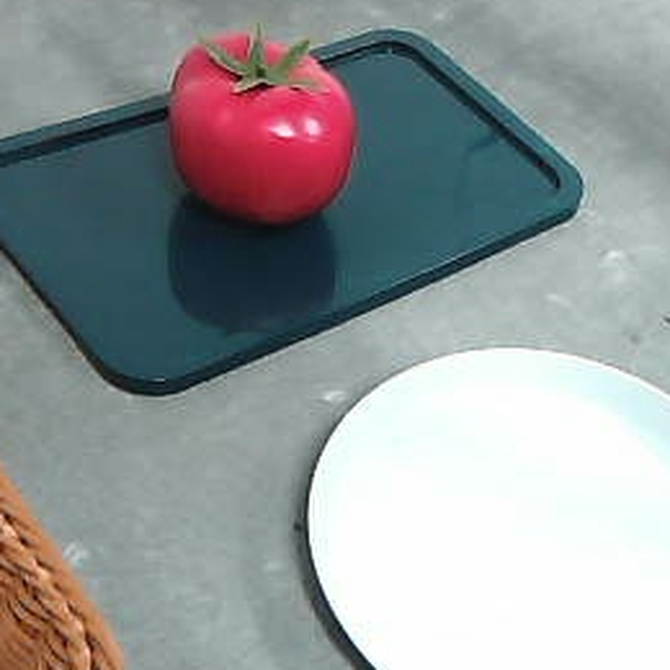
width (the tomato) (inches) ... 3
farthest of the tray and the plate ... tray
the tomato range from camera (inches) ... 19
